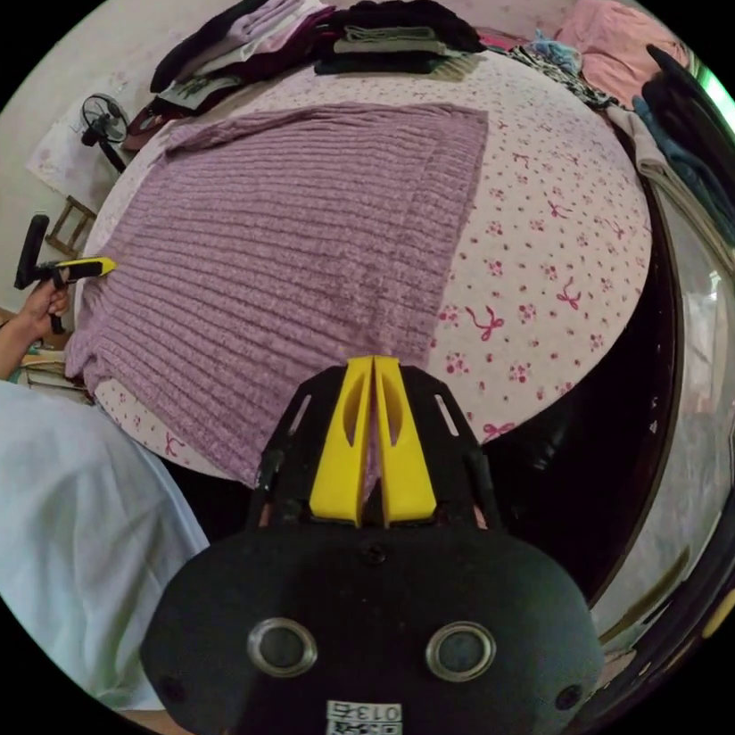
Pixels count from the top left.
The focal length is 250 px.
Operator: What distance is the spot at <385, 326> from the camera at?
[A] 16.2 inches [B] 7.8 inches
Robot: B
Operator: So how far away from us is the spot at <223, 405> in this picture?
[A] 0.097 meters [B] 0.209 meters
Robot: B
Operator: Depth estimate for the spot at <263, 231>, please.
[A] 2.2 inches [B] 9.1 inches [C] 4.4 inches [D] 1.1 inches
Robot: B
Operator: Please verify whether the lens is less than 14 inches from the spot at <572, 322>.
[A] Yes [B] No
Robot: A
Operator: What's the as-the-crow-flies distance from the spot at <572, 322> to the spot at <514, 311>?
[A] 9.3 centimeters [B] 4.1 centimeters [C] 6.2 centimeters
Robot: C
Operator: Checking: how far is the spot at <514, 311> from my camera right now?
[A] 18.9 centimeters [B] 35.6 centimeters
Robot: A
